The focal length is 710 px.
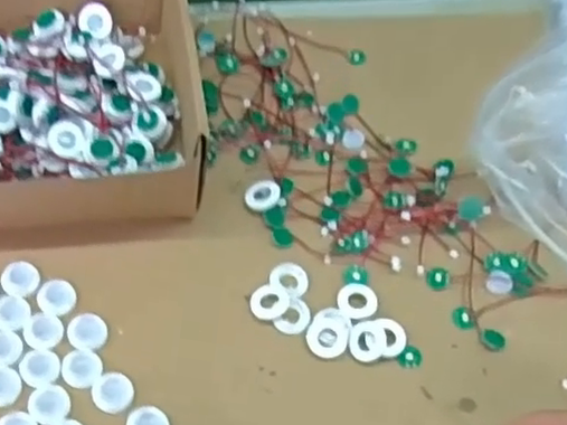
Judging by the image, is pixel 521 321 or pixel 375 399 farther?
pixel 521 321

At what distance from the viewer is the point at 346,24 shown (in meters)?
0.588

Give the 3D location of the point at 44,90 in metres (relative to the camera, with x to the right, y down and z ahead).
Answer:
(-0.154, -0.078, 0.455)

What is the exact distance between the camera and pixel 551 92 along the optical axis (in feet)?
1.474

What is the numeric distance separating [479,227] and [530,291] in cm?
5.0

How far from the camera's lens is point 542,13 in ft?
1.986

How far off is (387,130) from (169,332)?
21.9cm

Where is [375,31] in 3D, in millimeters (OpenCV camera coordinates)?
(65, -133, 587)

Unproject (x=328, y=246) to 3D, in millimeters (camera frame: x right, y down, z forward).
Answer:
(26, 23, 461)

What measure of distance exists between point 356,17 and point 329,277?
241mm

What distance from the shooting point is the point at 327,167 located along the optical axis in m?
0.499

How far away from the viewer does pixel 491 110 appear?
0.455m

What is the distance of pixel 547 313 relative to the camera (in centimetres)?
45.7

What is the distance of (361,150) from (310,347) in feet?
0.505

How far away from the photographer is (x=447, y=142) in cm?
52.5

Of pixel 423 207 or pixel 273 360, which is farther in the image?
pixel 423 207

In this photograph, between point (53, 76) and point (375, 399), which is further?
point (53, 76)

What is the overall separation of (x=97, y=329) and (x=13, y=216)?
95 mm

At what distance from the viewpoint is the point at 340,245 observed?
0.461m

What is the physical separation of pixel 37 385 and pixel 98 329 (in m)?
0.048

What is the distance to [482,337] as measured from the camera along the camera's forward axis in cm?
44.2
